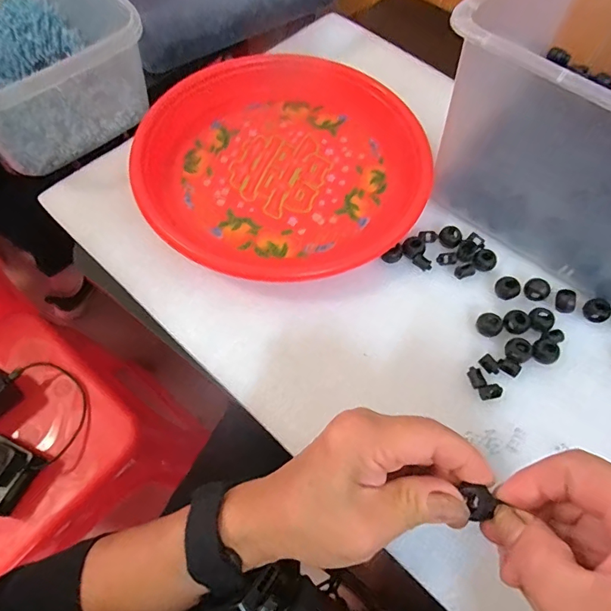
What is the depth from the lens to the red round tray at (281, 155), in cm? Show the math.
Edge pixels: (129, 168), (432, 168)
Physical span across the line of sight ≈ 26.0 cm
Apparent span = 432 − 129 = 303 px
Focal length ≈ 450 px
Distance = focal length × physical span / apparent span = 450 × 26.0 / 303 = 38.6 cm
